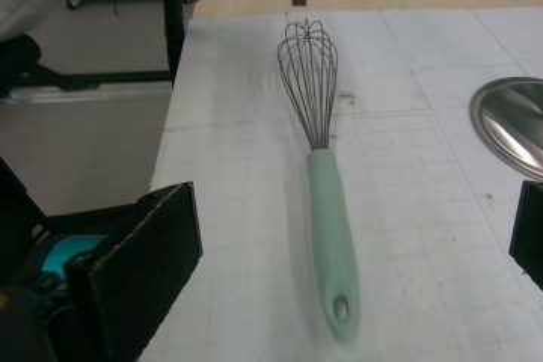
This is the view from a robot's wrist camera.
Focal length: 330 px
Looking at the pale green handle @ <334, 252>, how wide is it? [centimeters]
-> 2.5 cm
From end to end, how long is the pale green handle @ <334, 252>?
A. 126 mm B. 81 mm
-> A. 126 mm
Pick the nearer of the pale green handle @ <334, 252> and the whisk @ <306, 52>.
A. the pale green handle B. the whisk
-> A. the pale green handle
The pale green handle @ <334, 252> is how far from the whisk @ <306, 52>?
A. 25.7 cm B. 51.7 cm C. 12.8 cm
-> A. 25.7 cm
